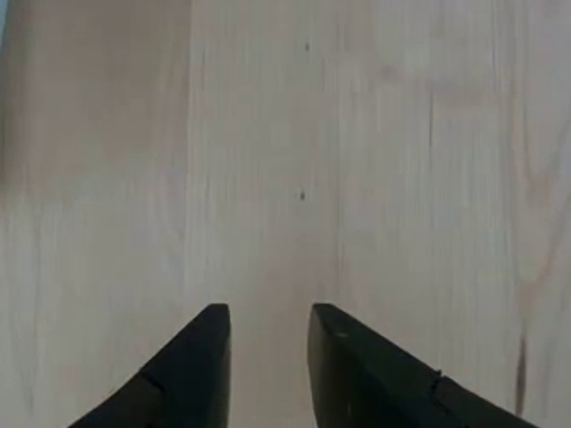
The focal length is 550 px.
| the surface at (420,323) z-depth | 16.4 centimetres |
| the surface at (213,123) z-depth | 17.3 centimetres |
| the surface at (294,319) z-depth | 16.4 centimetres |
